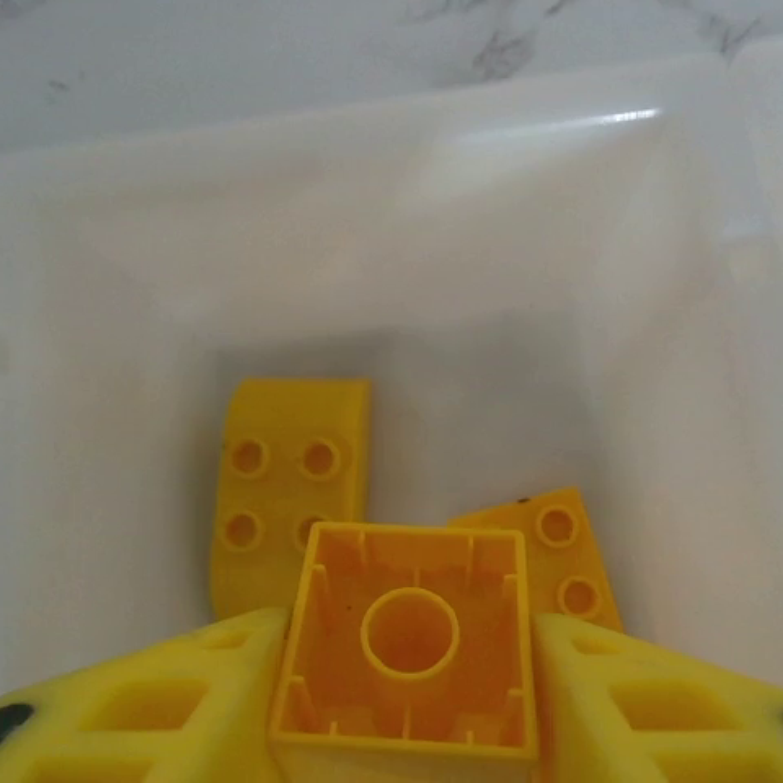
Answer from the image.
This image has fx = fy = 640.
Which side of the yellow plastic brick seen at (x=377, y=588) needs a block so the yellow lego seen at (x=568, y=583) can't slide sideways into it, left or right, from the camera's view?
(A) left
(B) right
-> (B)
After swapping the yellow plastic brick seen at (x=377, y=588) with the yellow lego seen at (x=568, y=583), is the yellow lego seen at (x=568, y=583) on the left or right side of the yellow plastic brick seen at (x=377, y=588), as seen by the camera?
(A) right
(B) left
-> (B)
